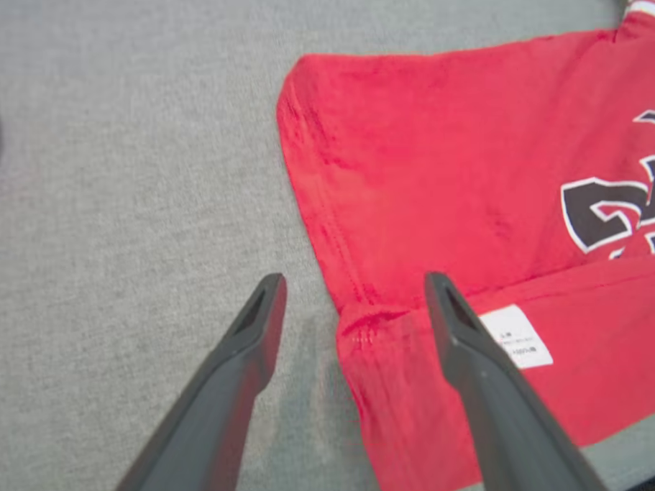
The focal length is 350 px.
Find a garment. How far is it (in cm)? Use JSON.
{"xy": [580, 169], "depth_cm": 20.3}
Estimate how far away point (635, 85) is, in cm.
23.0
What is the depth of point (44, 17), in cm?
22.1
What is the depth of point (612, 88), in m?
0.227
